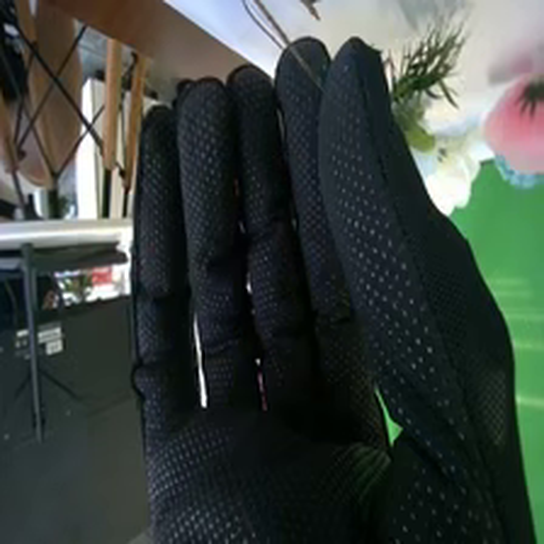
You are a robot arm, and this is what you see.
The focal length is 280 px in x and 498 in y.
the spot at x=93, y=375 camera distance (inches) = 25
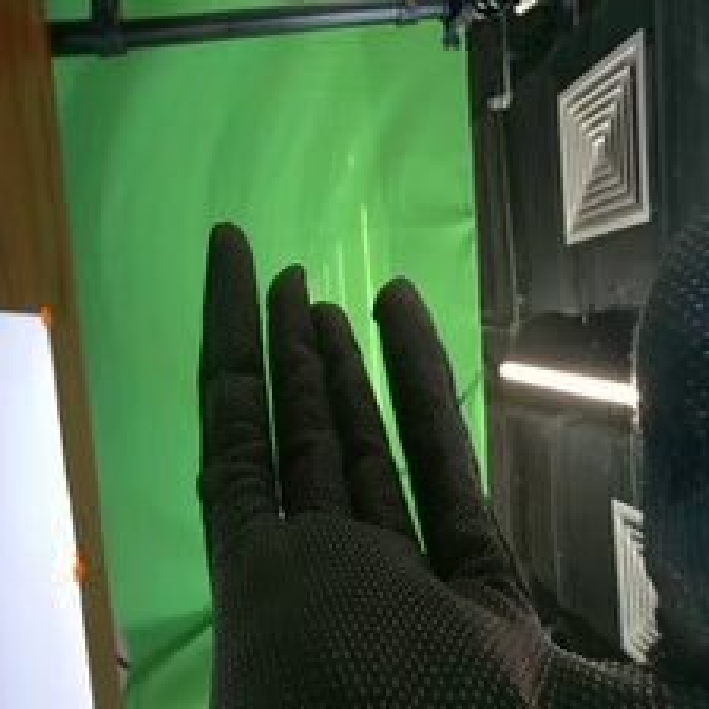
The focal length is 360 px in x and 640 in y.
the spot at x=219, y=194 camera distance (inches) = 50
